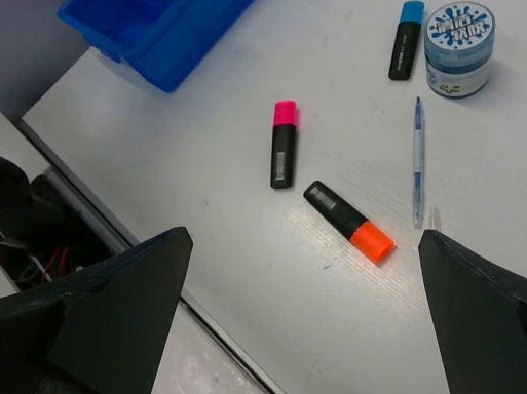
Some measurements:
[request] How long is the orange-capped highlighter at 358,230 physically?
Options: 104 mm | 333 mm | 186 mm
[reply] 104 mm
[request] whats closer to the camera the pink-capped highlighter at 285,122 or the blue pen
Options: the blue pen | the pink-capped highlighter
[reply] the blue pen
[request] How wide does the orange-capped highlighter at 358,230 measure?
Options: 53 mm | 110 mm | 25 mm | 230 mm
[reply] 25 mm
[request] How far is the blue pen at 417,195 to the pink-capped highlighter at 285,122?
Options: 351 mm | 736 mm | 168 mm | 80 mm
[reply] 168 mm
